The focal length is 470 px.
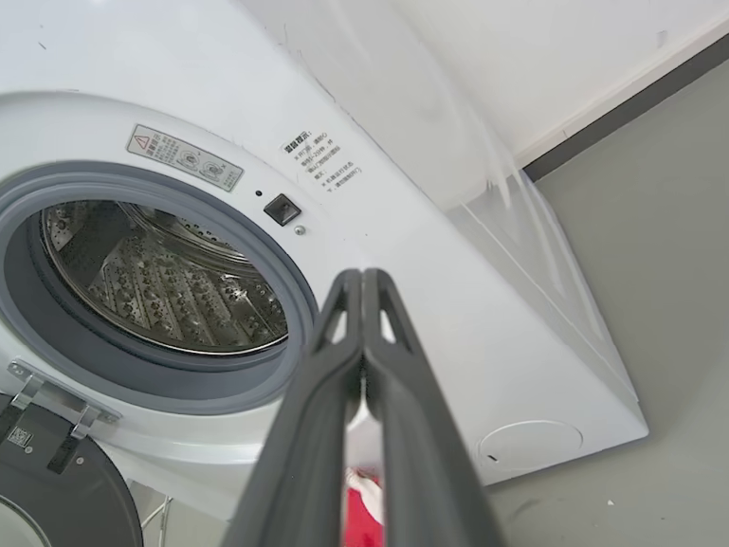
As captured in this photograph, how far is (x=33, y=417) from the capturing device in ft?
1.735

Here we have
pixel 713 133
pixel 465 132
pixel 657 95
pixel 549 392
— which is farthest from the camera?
pixel 657 95

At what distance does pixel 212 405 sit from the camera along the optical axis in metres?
0.564

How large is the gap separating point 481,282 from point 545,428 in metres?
0.232

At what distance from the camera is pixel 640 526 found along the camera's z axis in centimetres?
49.9

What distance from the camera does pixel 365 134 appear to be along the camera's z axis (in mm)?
305

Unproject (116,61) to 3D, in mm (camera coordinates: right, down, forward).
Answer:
(-153, -131, 281)

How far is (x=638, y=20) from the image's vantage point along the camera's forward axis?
0.759m

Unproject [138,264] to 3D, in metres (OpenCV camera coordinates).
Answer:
(-0.373, -0.016, 0.767)

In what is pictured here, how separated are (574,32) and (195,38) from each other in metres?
0.737

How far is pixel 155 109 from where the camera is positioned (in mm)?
299

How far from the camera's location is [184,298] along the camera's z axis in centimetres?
80.2

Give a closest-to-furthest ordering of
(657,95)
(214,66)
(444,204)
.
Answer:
(214,66)
(444,204)
(657,95)

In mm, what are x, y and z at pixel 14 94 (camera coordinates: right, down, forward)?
(-236, -121, 303)

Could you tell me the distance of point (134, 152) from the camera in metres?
0.343

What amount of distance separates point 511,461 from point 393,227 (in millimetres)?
371

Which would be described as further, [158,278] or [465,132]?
[158,278]

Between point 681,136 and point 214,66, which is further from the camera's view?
point 681,136

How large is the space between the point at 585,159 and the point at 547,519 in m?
0.654

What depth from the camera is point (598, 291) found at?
0.712m

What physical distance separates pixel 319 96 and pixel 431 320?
21.4 cm

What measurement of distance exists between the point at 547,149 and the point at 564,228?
18.4cm
